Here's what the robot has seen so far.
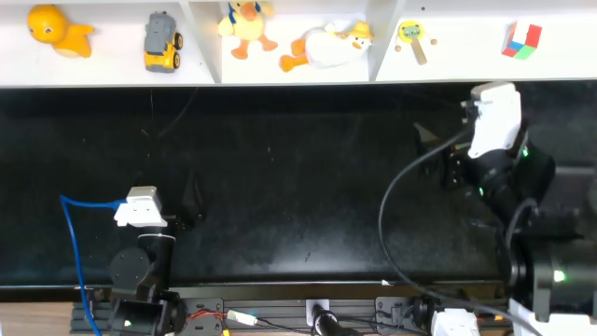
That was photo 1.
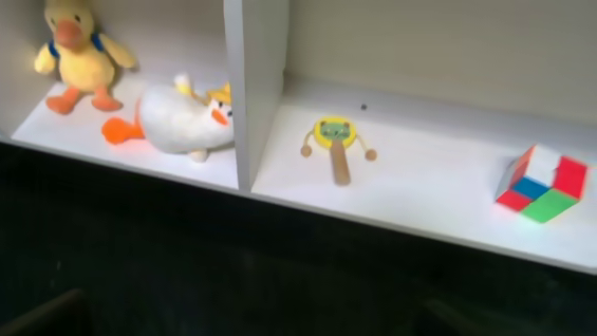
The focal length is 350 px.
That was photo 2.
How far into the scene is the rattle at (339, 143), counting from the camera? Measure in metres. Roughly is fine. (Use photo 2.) Maybe 0.41 m.
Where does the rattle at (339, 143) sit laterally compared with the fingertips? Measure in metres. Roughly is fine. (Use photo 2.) I'd say 0.09 m right.
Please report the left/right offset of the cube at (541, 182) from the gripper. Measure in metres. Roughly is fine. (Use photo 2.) 0.27 m right.
